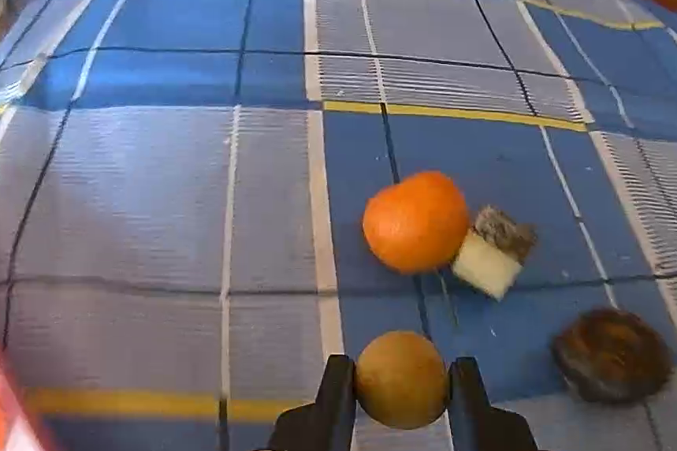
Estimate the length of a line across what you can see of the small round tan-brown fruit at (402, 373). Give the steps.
Actual span ≈ 2.4 cm
Opposite edges: (402, 330), (402, 430)
Apparent span = 430 − 330 = 100 px
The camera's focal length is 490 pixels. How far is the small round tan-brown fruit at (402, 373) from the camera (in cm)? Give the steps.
Depth = focal length × actual span / apparent span = 490 × 2.4 / 100 = 11.8 cm
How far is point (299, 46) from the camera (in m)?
0.27
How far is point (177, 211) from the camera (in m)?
0.19
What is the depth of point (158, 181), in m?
0.20
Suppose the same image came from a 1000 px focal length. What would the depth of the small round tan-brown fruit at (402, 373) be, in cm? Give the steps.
Depth = focal length × actual span / apparent span = 1000 × 2.4 / 100 = 24.0 cm
